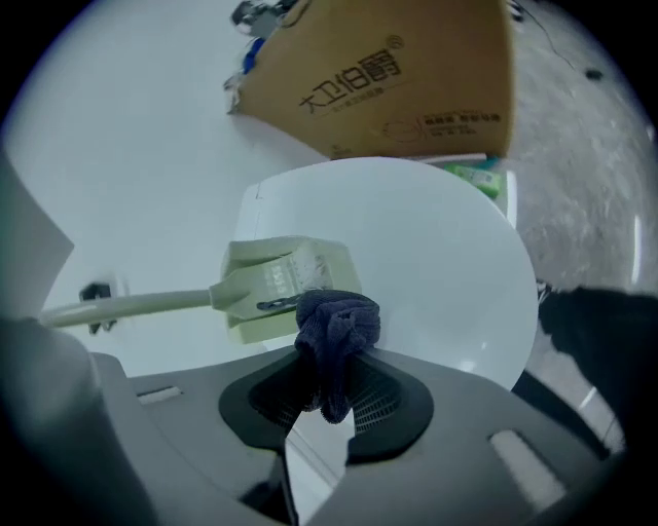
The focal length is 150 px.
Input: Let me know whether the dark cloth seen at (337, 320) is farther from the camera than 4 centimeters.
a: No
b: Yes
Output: b: Yes
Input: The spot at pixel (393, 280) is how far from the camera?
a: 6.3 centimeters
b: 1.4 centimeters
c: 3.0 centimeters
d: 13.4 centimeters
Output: d: 13.4 centimeters
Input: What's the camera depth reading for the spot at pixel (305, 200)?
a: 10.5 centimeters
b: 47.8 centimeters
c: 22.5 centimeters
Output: c: 22.5 centimeters
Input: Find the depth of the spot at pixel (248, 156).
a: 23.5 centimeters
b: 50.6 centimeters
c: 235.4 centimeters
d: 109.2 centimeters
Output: b: 50.6 centimeters
